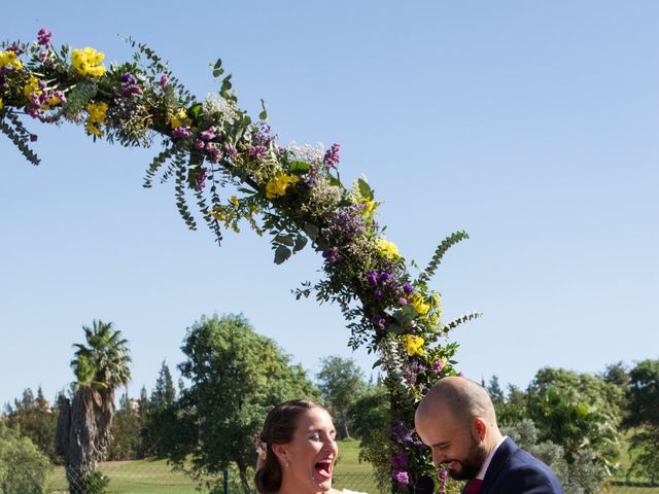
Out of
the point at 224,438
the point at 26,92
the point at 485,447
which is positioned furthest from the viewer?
the point at 224,438

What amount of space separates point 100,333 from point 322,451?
165ft

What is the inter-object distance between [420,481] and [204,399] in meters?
53.5

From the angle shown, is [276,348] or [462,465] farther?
[276,348]

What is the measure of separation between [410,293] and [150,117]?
7.08 ft

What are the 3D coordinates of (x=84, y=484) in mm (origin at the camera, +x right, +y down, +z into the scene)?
(-6611, 6417, 25312)

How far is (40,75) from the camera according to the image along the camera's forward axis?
6.35m

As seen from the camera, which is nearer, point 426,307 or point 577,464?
point 426,307

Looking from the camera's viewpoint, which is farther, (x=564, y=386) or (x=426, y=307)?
(x=564, y=386)

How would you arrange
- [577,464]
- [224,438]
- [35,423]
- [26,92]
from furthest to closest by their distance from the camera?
[35,423]
[224,438]
[577,464]
[26,92]

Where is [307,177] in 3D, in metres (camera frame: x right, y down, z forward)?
(-0.15, -0.48, 6.52)

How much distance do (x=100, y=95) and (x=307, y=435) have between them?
3.12 meters

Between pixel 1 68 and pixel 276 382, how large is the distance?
5124cm

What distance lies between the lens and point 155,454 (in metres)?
61.9

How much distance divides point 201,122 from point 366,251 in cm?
145

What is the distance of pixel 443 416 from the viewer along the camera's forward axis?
11.1ft

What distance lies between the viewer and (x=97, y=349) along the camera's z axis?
52.4 metres

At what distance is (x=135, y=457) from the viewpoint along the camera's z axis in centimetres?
7850

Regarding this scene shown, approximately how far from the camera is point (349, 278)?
259 inches

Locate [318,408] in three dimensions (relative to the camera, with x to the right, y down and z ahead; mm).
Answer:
(-53, 783, 4551)

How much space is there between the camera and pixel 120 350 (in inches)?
2076

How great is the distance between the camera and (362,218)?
261 inches

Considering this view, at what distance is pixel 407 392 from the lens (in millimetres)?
6395
